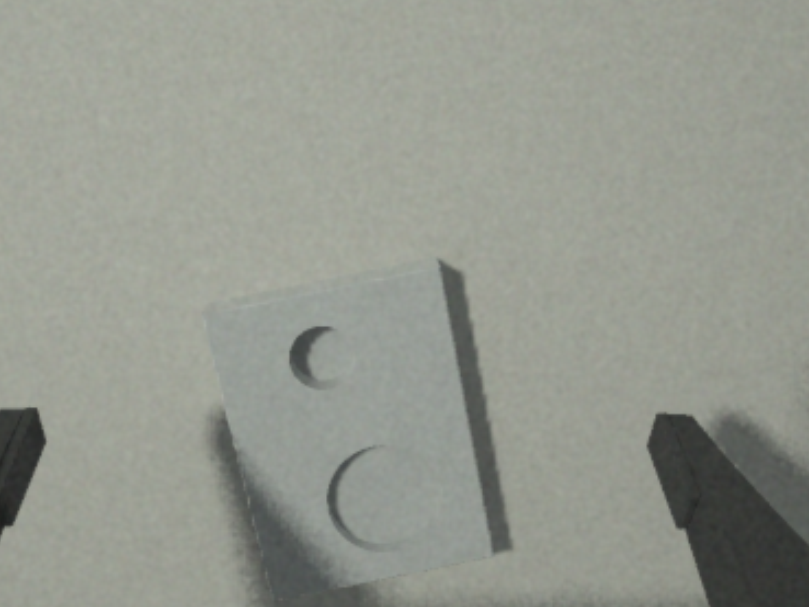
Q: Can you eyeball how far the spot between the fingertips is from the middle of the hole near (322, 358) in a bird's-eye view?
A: Around 6 millimeters
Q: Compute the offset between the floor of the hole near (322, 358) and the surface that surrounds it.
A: Around 7 millimeters
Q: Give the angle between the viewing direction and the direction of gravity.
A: Around 14 degrees
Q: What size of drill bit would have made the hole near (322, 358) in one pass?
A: Around 15 millimeters
